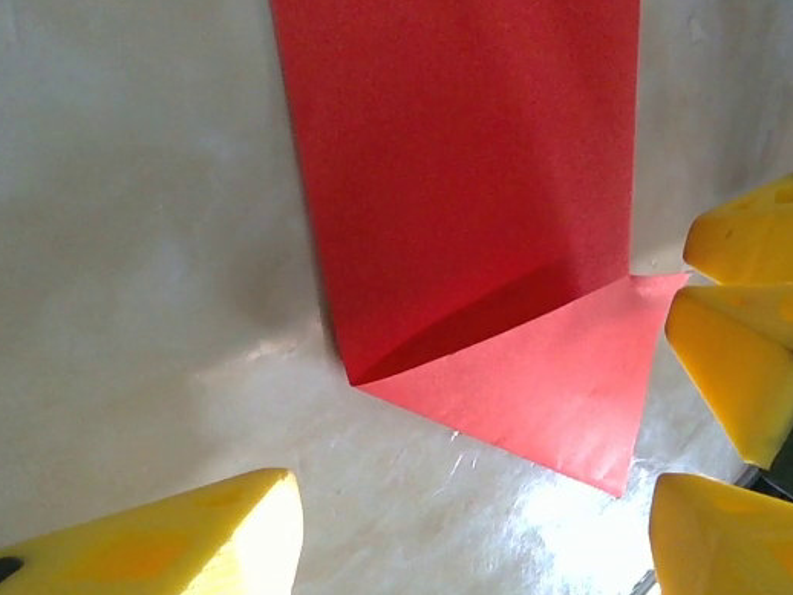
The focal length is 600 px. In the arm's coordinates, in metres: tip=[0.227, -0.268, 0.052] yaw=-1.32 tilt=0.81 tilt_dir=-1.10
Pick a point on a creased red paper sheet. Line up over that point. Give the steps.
Creased red paper sheet: pixel (458, 43)
Spot straight below the gripper: (339, 415)
Offset right in the image ≈ 0.029 m
Offset up in the image ≈ 0.070 m
Image right, in the arm's axes = (cos(yaw), sin(yaw)) = (cos(-1.32), sin(-1.32)) = (0.248, -0.969)
Image up, in the arm's axes = (-sin(yaw), cos(yaw)) = (0.969, 0.248)
Move = offset right × image right + offset up × image up = 0.029 × (0.248, -0.969) + 0.070 × (0.969, 0.248) = (0.075, -0.011) m
New position = tip + move = (0.227, -0.268) + (0.075, -0.011) = (0.302, -0.279) m
Length of the move = √(0.075² + (-0.011)²) = 0.076 m
Lined up already (within 0.02 m)? 0.076 ≥ 0.02, so no
